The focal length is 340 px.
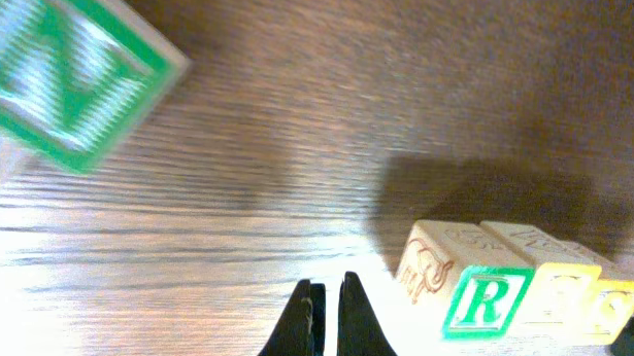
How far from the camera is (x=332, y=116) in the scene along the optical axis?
0.105m

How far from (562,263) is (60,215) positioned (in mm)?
158

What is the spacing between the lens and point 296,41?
0.312ft

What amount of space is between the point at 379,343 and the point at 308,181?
0.195 feet

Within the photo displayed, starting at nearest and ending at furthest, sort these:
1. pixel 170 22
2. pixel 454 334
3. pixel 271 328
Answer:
1. pixel 170 22
2. pixel 454 334
3. pixel 271 328

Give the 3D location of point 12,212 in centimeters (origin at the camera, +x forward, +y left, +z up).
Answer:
(9.3, 8.5, -1.0)

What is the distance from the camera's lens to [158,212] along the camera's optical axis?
103 mm

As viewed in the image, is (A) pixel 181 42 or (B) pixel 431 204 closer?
(A) pixel 181 42

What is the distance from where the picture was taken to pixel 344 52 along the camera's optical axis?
9.9 centimetres

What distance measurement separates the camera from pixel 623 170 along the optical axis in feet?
0.475

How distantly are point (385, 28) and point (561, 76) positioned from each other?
0.237ft

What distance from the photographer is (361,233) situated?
12.4cm

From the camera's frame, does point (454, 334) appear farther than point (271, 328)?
No

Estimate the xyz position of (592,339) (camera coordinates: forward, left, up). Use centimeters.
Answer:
(13.1, -11.0, -6.4)

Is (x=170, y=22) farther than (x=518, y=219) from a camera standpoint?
No

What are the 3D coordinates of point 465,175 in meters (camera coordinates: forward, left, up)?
(0.126, -0.056, 0.001)

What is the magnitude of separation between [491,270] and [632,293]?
7.2 cm

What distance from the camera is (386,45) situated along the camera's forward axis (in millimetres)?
102

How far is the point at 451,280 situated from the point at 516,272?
22 millimetres

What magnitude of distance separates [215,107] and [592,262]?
13.7 cm

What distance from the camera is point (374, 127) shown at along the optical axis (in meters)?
0.110

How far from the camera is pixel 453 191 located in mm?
127

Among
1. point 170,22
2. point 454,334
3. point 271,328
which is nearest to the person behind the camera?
point 170,22
